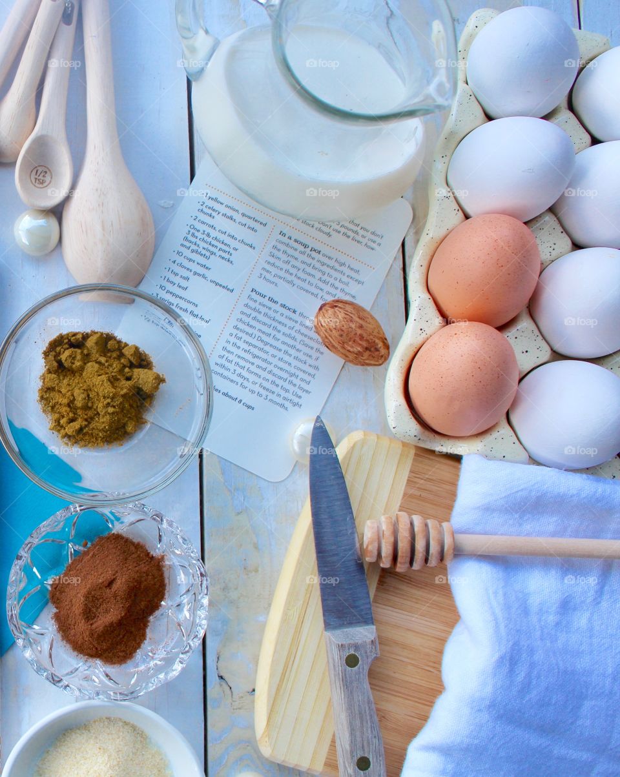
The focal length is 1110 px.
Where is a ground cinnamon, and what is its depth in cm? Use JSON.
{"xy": [109, 597], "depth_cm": 47.5}
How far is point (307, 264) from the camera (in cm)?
52.5
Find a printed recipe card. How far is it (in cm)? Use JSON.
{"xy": [266, 308], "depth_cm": 52.2}
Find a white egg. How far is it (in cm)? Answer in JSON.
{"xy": [511, 167], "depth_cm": 47.8}
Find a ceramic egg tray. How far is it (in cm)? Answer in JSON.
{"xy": [424, 257], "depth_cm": 50.7}
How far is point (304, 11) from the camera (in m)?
0.46
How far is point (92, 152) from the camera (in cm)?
50.2
